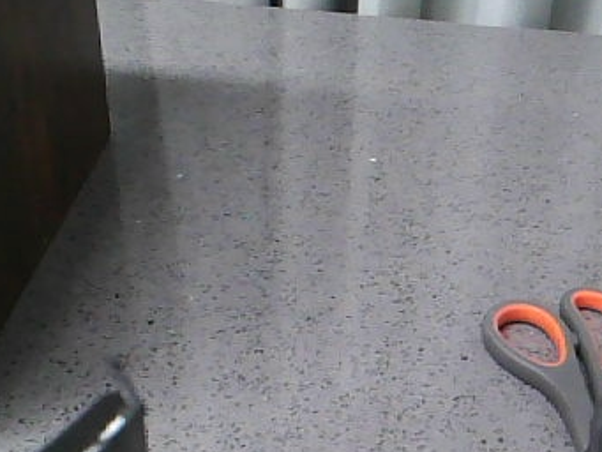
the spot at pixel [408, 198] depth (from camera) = 505 mm
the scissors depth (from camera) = 394 mm
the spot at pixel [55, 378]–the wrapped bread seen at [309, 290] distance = not visible
